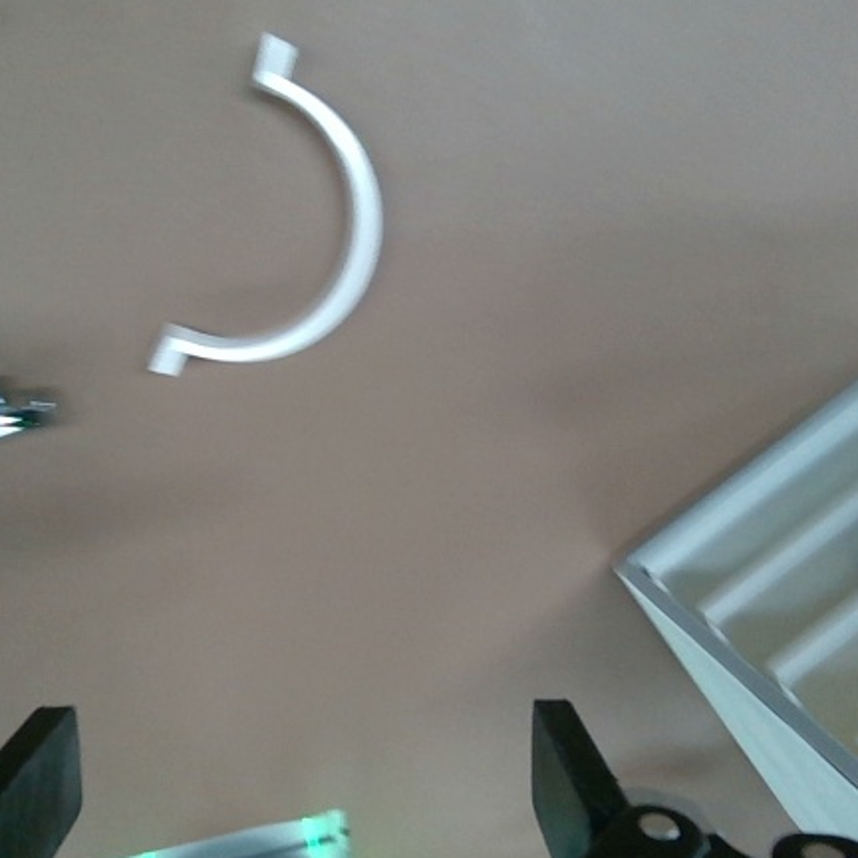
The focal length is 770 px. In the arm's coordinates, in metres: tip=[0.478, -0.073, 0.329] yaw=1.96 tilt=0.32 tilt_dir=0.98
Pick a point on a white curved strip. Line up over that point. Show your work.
White curved strip: pixel (181, 342)
Spot straight below the gripper: (241, 356)
Gap right in the image ~ -0.034 m
Gap up in the image ~ 0.011 m
Image right, in the arm's axes = (cos(yaw), sin(yaw)) = (cos(1.96), sin(1.96)) = (-0.379, 0.925)
Image up, in the arm's axes = (-sin(yaw), cos(yaw)) = (-0.925, -0.379)
Move = gap right * image right + gap up * image up = -0.034 * (-0.379, 0.925) + 0.011 * (-0.925, -0.379) = (0.003, -0.036) m
New position = tip + move = (0.478, -0.073) + (0.003, -0.036) = (0.481, -0.109) m
Distance to move = sqrt(0.003**2 + (-0.036)**2) = 0.036 m
Already lined up (within 0.02 m)? 0.036 >= 0.02, so no
